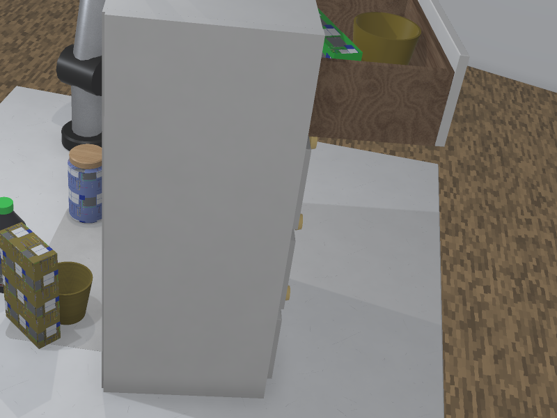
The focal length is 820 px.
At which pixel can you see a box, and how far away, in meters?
(30, 284), 1.216 meters

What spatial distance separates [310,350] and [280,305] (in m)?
0.205

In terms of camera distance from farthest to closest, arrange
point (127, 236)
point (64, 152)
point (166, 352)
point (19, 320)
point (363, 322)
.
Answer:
point (64, 152), point (363, 322), point (19, 320), point (166, 352), point (127, 236)

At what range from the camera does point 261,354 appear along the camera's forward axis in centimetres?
120.4

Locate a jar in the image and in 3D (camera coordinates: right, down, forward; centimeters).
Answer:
[85,183], at (-35.2, -4.6, 149.6)

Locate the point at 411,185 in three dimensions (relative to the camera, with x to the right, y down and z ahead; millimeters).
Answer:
(293, -51, 1809)

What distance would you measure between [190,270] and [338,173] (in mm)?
772

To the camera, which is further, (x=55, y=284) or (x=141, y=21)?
(x=55, y=284)

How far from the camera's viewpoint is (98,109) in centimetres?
171.9

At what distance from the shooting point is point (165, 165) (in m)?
1.002

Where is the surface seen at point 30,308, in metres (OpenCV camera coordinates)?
(-0.378, 0.152, 1.250)

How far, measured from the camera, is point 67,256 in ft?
4.825

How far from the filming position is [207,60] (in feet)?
3.031

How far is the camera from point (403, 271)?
155.9 centimetres

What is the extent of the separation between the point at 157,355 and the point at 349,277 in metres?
0.460

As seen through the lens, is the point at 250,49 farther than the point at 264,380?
No

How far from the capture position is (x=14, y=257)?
48.12 inches

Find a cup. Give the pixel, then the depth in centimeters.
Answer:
(72, 283), 136.1 centimeters

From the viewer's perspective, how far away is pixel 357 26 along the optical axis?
1.066 metres

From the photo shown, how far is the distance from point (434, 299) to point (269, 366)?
398 millimetres
